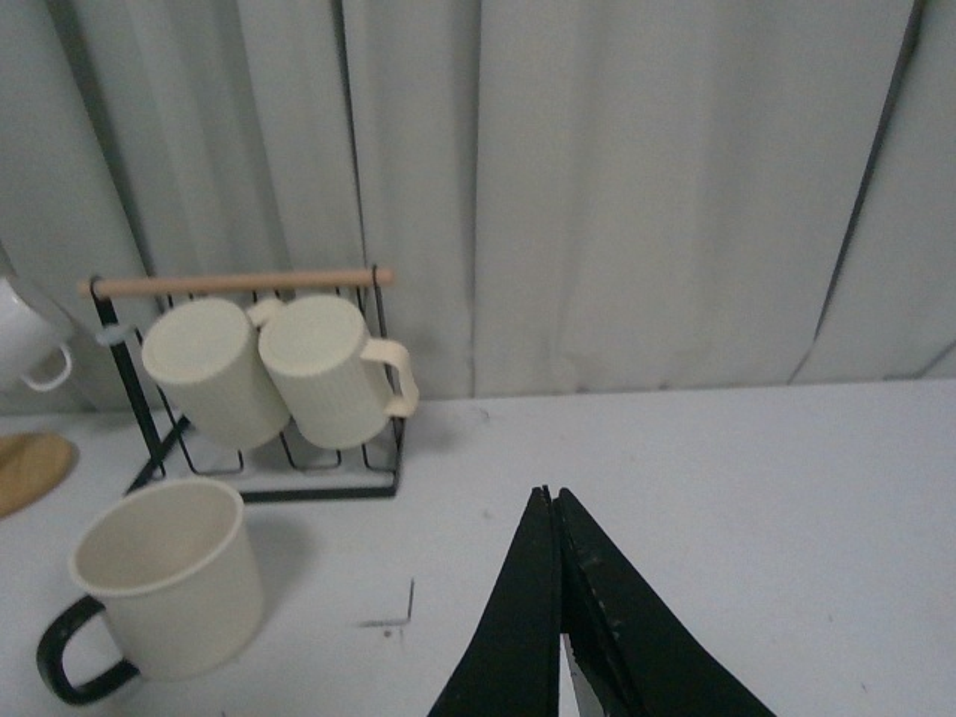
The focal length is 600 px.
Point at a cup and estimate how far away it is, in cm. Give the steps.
Pixel: (165, 560)
Opposite edges: (119, 503), (164, 680)
Size in pixels = √((164 - 119)² + (680 - 503)²) = 183 px
Actual size ≈ 10.7 cm
Depth = focal length × actual size / size in pixels = 600 × 10.7 / 183 = 35.1 cm
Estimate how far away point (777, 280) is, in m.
0.550
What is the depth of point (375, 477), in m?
0.512
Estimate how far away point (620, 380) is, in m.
0.625
